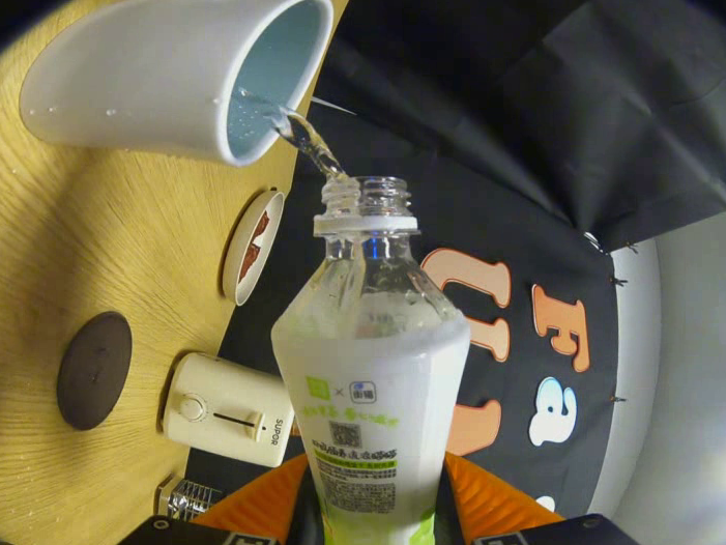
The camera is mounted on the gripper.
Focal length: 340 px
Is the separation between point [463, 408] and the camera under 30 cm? no
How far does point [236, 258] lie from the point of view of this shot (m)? Point [236, 258] sits about 0.392 m away.
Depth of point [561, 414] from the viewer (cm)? Around 80.9 cm.
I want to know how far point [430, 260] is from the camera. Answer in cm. 83.3 cm from the camera.
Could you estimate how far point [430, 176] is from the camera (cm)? Approximately 97.9 cm.
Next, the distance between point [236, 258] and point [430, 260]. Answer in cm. I'd say 54.4 cm.
